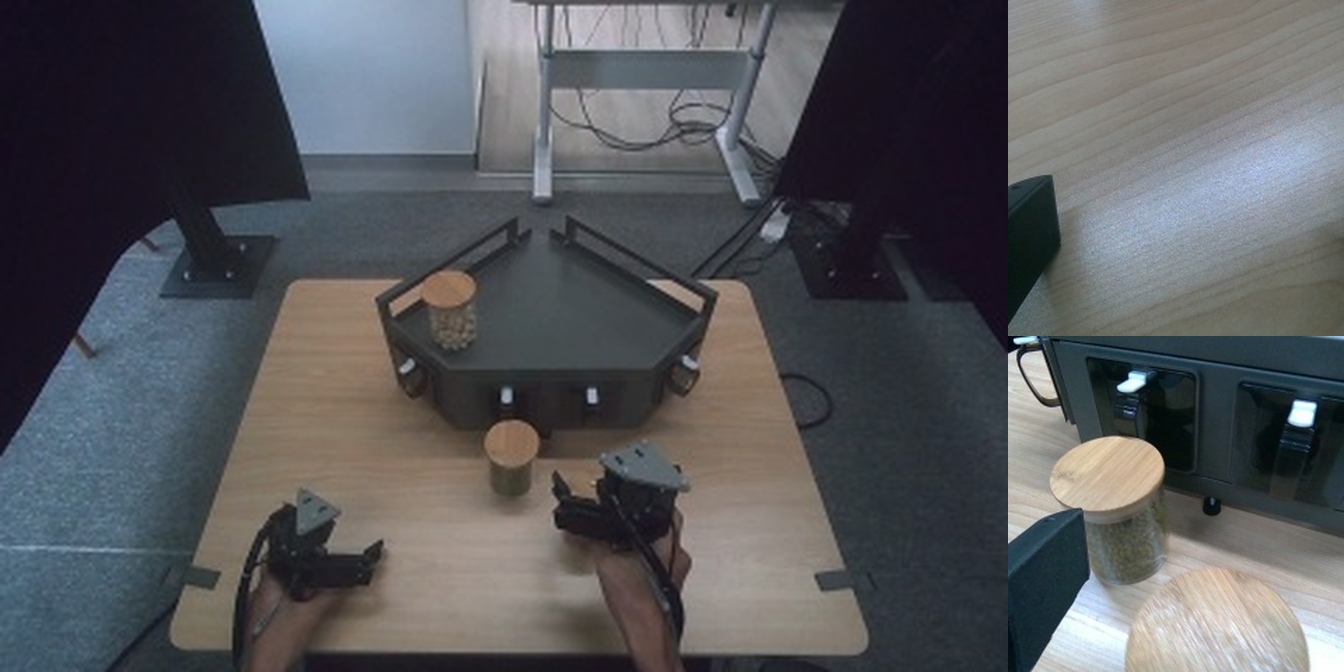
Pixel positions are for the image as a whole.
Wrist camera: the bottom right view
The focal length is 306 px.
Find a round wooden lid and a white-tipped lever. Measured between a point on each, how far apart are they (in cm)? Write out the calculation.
Round wooden lid: at (1217, 630), depth ≈ 11.6 cm
White-tipped lever: at (1302, 412), depth ≈ 16.6 cm
Offset across the image ≈ 11.0 cm
Depth offset = 16.6 − 11.6 = 5.0 cm
Distance = √(offset across the image² + depth offset²) = √(11.0² + 5.0²) = 12.1 cm
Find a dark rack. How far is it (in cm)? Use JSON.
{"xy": [1217, 413], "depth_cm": 20.2}
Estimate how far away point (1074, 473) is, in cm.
18.0
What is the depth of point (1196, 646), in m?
0.11
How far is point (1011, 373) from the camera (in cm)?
46.2
